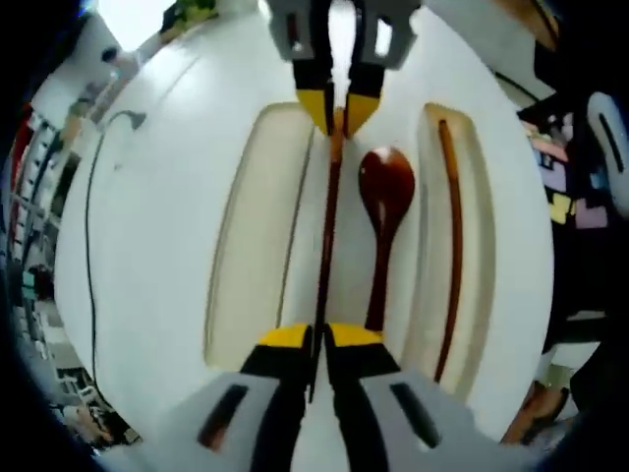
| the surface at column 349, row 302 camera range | 12.0 centimeters |
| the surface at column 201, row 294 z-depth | 13.1 centimeters |
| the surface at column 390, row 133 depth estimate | 14.7 centimeters |
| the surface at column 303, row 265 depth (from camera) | 12.9 centimeters |
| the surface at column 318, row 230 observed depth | 13.4 centimeters |
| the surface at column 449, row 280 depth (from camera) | 11.4 centimeters |
